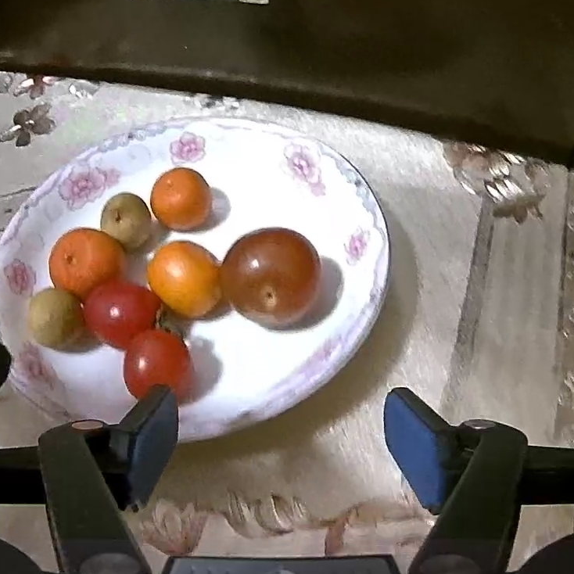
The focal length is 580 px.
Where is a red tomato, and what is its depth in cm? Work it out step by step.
Location: (158, 363)
Edge pixels: (124, 363), (192, 364)
Apparent span = sqrt((192 - 124)^2 + (364 - 363)^2) = 68 px
Actual span: about 2.6 cm
Depth = focal length * actual span / apparent span = 580 * 2.6 / 68 = 22.2 cm
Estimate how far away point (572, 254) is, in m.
0.27
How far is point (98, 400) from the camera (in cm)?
21.9
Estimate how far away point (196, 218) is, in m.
0.28
